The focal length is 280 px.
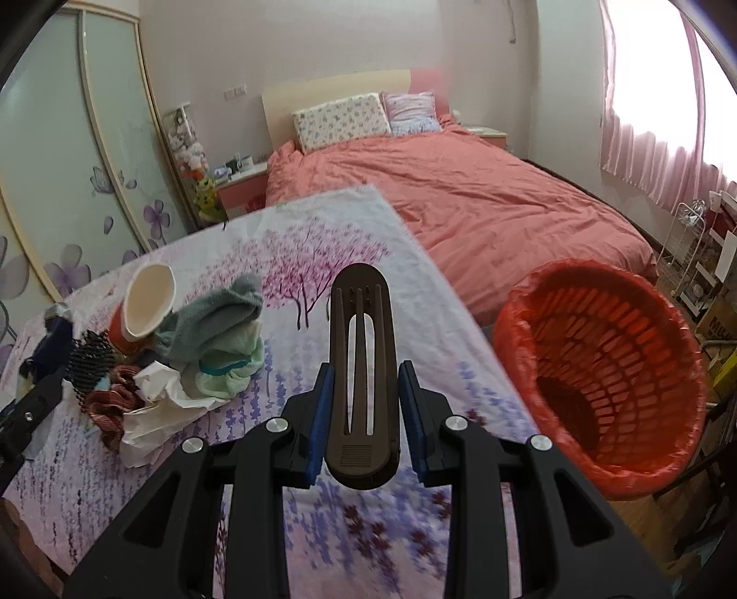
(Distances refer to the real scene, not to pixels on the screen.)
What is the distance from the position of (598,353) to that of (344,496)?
15.58 inches

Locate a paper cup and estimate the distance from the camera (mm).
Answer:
[142,309], 183 mm

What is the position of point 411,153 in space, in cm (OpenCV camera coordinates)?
(25.0, -86.1, 148.8)

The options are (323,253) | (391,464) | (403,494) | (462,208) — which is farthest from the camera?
(462,208)

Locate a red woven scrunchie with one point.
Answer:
[110,406]

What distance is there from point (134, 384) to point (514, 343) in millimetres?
307

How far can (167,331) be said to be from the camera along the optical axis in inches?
7.63

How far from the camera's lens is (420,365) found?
7.97 inches

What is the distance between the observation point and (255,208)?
1749 mm

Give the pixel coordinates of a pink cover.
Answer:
(484, 203)

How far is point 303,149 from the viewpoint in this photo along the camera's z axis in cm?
172.7

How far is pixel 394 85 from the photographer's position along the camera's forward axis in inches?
69.05

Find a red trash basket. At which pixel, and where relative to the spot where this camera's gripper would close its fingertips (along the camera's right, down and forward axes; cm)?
(598, 368), offset (34.9, 6.6, 18.9)

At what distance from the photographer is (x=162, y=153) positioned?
1.568m

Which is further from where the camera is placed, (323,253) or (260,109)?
(260,109)

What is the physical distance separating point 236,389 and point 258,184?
1.923m

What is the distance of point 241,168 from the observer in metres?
1.830

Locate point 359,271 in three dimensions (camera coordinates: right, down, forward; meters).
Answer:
(-0.005, -0.015, 0.148)

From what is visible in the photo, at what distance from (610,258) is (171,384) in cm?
103.5

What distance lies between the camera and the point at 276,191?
1.303m

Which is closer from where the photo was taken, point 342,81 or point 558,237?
point 558,237
